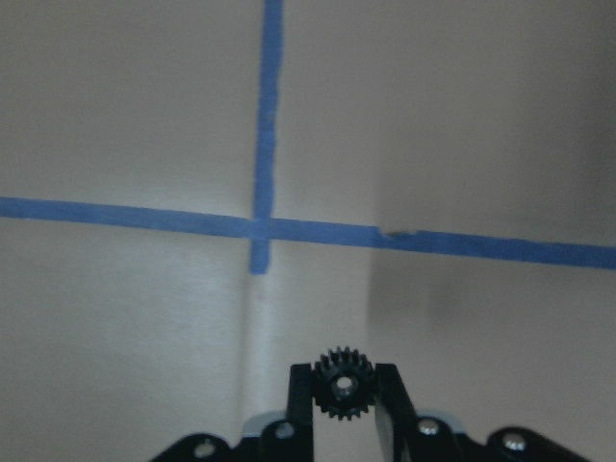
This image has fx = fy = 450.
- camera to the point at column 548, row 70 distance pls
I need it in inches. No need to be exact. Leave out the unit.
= 8
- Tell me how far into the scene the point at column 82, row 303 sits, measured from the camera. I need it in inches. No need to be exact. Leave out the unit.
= 9
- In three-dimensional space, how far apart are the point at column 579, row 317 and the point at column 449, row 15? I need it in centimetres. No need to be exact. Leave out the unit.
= 15
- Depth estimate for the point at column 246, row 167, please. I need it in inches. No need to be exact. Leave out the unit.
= 8
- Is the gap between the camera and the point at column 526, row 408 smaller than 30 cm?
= Yes
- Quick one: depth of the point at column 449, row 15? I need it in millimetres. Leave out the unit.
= 196
